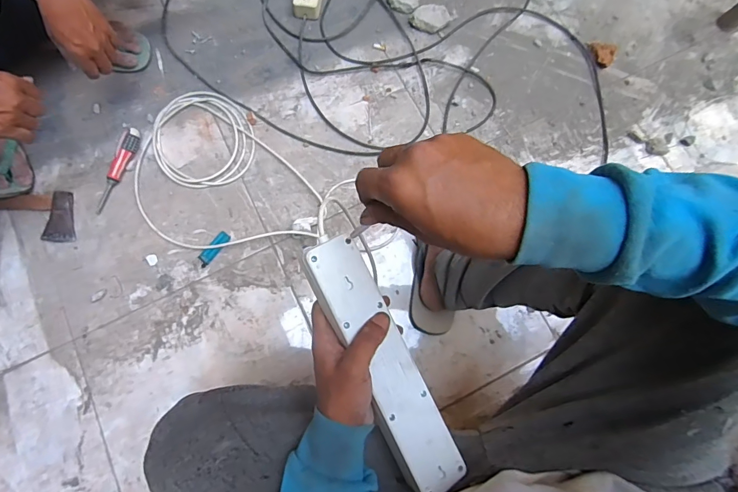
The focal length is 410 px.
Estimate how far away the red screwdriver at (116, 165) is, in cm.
79.9
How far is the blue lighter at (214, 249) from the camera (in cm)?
77.1
